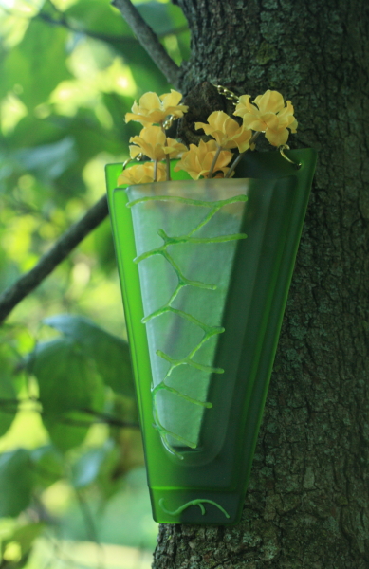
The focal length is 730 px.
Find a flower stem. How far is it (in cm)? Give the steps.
Location: (167, 156)
Edges: (162, 123), (169, 180)
Size in pixels = sqrt((169 - 162)**2 + (180 - 123)**2) = 57 px
Physical size ~ 3.6 cm
Depth = focal length * physical size / size in pixels = 730 * 3.6 / 57 = 46.1 cm
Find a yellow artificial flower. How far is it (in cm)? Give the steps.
Location: (156, 108)
Edges: (125, 116), (184, 104)
Size in pixels = sqrt((184 - 125)**2 + (116 - 104)**2) = 60 px
Physical size ~ 3.8 cm
Depth = focal length * physical size / size in pixels = 730 * 3.8 / 60 = 46.2 cm
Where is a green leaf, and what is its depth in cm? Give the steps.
Location: (100, 350)
Edges: (60, 314), (134, 387)
Size in pixels = sqrt((134 - 60)**2 + (387 - 314)**2) = 104 px
Physical size ~ 10.8 cm
Depth = focal length * physical size / size in pixels = 730 * 10.8 / 104 = 75.8 cm
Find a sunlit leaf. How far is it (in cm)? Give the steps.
Location: (66, 389)
Edges: (58, 338), (74, 445)
Size in pixels = sqrt((74 - 58)**2 + (445 - 338)**2) = 108 px
Physical size ~ 11.3 cm
Depth = focal length * physical size / size in pixels = 730 * 11.3 / 108 = 76.4 cm
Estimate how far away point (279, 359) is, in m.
0.468
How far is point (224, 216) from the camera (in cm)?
44.1
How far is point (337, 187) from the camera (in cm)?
49.5
